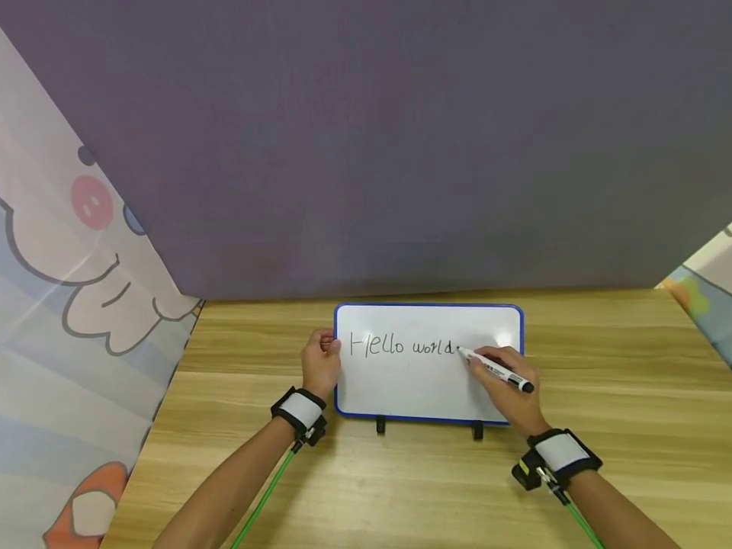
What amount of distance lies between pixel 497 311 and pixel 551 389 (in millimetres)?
190

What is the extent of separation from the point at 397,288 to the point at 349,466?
0.368 m

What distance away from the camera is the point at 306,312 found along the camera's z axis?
763 mm

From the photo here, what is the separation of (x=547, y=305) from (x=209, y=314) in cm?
72.1

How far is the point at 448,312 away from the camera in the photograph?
57.5cm

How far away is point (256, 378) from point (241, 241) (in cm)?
28.8

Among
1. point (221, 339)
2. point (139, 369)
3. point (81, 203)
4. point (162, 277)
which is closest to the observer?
point (81, 203)

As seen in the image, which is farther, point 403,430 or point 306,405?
point 403,430

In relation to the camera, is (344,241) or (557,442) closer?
(557,442)

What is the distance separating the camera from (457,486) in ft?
1.741

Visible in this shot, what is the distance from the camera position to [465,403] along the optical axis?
0.571 meters

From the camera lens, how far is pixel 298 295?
0.735 m

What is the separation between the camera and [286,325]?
731 mm

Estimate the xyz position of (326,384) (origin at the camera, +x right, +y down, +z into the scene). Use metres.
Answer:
(-0.057, 0.175, 0.493)

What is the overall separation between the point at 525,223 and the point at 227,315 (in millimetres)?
634

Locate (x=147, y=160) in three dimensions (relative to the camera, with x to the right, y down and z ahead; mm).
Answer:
(-322, -187, 476)

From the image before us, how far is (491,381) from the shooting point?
1.612ft

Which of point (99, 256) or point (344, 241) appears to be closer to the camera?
point (99, 256)

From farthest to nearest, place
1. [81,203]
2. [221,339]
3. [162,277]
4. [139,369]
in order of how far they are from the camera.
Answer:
[221,339] > [162,277] > [139,369] > [81,203]

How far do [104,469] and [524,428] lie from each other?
1.956 ft

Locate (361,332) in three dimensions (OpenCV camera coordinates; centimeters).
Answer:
(-0.8, 10.9, 58.1)

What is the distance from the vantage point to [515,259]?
67.9cm

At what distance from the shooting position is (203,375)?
0.641 m
